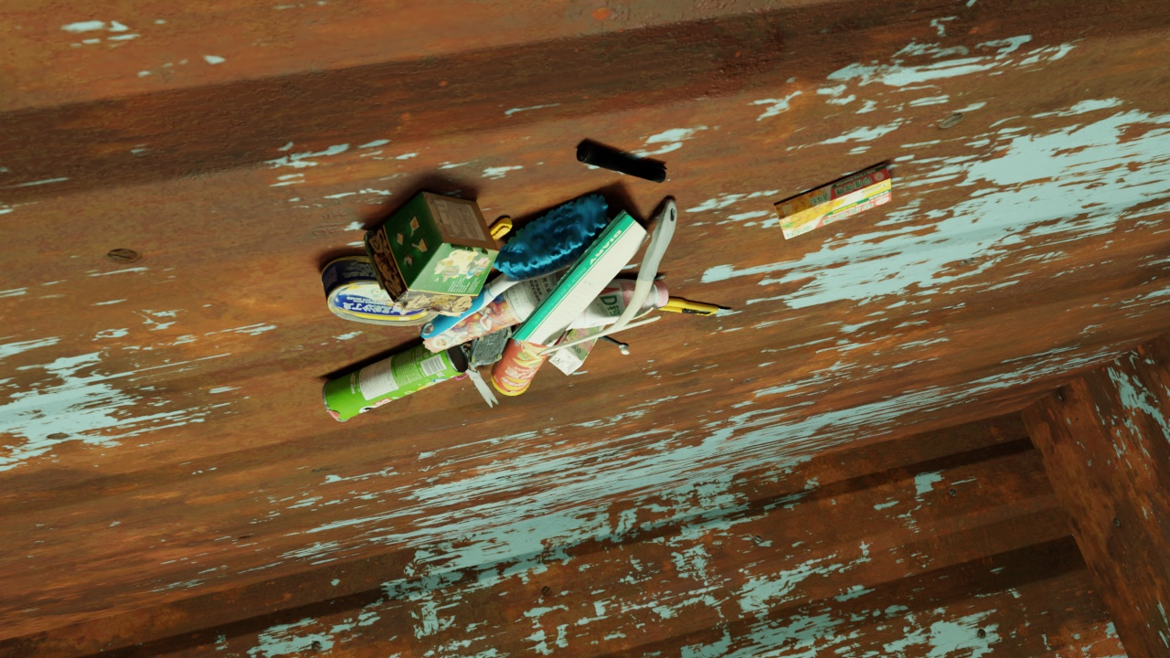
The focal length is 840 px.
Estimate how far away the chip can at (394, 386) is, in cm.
133.3
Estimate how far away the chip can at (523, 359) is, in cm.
136.4
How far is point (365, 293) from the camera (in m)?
1.028
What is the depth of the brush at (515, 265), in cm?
108.2
